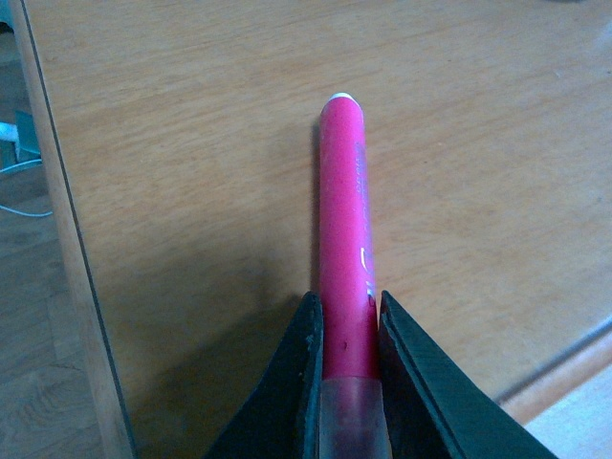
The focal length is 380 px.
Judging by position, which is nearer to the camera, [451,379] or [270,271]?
[451,379]

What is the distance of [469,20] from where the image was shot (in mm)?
202

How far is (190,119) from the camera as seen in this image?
15.0 centimetres

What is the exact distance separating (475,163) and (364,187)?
0.185 ft

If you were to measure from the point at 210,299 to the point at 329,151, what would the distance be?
2.39 inches

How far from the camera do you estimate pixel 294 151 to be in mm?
145

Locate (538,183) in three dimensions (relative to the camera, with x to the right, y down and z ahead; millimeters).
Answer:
(89, -20, 145)

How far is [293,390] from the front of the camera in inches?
2.66

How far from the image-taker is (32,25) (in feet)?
0.57

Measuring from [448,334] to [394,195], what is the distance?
5.1cm

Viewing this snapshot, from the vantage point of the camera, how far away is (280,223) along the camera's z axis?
0.418 feet

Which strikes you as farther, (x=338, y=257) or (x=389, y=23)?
(x=389, y=23)

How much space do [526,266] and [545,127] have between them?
0.242 feet

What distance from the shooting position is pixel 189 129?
5.78 inches

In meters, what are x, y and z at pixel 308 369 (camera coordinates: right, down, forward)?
(0.001, 0.025, 0.071)

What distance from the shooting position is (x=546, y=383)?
0.11 meters

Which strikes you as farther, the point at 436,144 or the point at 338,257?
the point at 436,144
